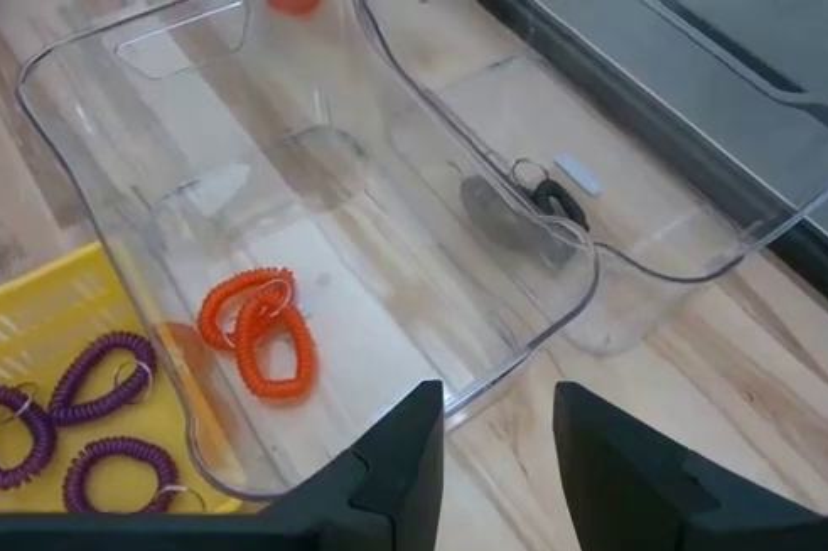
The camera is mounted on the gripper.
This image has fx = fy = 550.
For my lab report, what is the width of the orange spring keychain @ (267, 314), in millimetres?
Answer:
The orange spring keychain @ (267, 314): about 42 mm.
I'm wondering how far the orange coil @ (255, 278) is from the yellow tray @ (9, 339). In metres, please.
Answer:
roughly 0.121 m
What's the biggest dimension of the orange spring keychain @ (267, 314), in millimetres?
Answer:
close to 62 mm
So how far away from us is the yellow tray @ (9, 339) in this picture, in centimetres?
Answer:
Around 27.0 cm.
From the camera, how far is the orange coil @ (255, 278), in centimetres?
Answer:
Roughly 31.6 cm.
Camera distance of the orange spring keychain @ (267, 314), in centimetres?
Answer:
I'd say 30.7 cm.
